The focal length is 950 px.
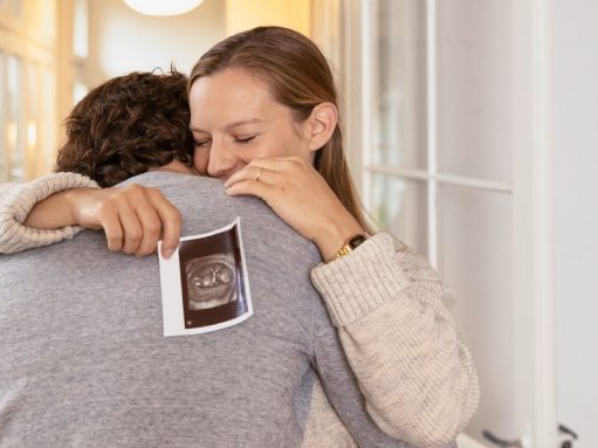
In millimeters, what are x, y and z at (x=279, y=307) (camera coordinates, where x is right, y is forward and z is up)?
(-20, 968, -84)

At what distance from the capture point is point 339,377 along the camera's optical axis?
105 centimetres

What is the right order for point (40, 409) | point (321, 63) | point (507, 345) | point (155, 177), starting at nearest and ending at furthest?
point (40, 409)
point (155, 177)
point (321, 63)
point (507, 345)

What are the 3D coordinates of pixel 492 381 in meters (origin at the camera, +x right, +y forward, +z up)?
(0.38, 1.88, -0.31)

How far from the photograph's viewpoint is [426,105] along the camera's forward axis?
2098 mm

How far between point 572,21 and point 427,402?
1.89 m

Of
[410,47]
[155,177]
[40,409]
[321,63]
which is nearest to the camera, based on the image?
[40,409]

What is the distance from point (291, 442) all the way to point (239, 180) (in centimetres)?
28

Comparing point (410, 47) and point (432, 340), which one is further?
point (410, 47)

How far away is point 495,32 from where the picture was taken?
70.2 inches

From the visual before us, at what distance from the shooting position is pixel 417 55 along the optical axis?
2.16 meters

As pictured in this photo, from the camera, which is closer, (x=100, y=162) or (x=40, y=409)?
(x=40, y=409)

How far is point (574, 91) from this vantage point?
2625 mm

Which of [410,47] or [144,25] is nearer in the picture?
[410,47]

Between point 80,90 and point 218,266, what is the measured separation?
5326 millimetres

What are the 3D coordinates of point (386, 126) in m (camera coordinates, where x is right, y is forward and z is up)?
(0.22, 2.43, 0.25)

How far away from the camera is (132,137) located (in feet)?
4.00

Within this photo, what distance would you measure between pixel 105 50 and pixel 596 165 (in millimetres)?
4013

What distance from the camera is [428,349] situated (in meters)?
1.00

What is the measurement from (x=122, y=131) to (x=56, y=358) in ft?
1.32

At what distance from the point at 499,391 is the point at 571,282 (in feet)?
3.07

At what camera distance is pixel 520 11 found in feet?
5.16

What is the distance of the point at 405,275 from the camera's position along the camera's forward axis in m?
1.07
